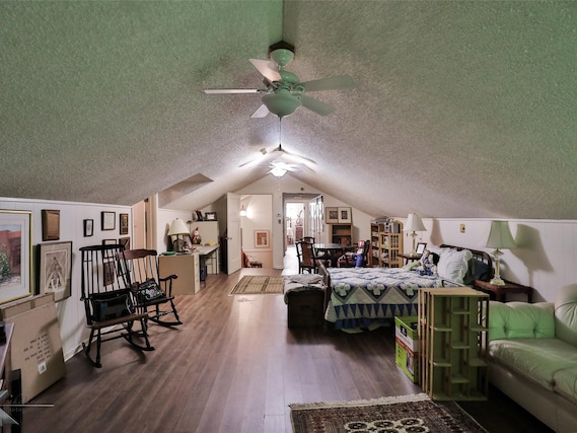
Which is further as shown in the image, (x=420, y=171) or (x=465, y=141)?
(x=420, y=171)

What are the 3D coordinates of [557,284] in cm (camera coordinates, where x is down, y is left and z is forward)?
(65, -258, 287)

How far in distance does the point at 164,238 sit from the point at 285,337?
3.46m

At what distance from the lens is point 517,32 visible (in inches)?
53.8

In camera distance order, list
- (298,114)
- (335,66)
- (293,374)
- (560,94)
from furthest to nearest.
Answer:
(298,114) > (293,374) > (335,66) > (560,94)

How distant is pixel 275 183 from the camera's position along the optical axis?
27.4 ft

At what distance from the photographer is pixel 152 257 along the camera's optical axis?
5.42m

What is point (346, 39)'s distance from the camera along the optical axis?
73.6 inches

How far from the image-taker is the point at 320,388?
2.49m

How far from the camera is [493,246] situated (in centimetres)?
321

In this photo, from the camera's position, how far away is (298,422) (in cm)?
207

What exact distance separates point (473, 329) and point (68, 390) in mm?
3271

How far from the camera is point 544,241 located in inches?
118

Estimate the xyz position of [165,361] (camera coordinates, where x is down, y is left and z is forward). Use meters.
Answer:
(1.42, 1.20, 3.00)

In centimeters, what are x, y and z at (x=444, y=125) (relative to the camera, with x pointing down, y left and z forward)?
(-70, -119, 230)

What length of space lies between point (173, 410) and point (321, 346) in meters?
1.62

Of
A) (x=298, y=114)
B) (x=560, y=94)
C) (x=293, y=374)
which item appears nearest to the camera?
(x=560, y=94)

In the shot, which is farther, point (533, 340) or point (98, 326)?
point (98, 326)

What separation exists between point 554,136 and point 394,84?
1.02 m

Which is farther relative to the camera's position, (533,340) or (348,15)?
(533,340)

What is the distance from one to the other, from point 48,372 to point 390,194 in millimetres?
4740

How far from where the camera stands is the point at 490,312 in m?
2.50

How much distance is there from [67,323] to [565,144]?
14.5 ft
